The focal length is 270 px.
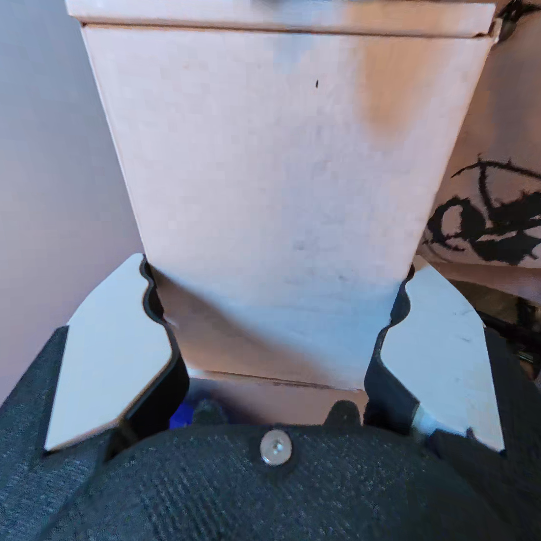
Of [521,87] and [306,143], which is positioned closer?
[306,143]

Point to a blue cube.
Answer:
[180,417]

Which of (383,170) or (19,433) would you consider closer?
(19,433)

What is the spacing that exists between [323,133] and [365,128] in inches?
0.45

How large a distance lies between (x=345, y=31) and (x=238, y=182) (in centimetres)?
4.7

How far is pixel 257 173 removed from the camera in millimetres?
84

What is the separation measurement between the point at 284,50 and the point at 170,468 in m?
0.094

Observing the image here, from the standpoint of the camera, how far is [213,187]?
0.089 m

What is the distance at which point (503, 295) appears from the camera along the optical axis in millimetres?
1145

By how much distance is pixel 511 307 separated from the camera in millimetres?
1154

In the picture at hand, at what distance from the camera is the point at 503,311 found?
1166 millimetres

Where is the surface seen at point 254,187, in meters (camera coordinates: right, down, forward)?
(-0.005, -0.028, 0.087)

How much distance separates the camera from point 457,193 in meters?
0.249

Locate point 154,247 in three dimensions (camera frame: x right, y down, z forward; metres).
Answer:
(-0.045, -0.010, 0.106)

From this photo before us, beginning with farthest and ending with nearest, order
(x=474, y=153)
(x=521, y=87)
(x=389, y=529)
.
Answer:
(x=474, y=153)
(x=521, y=87)
(x=389, y=529)

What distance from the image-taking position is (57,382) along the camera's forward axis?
67mm

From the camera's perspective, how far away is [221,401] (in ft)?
0.898

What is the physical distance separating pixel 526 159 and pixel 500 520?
259mm
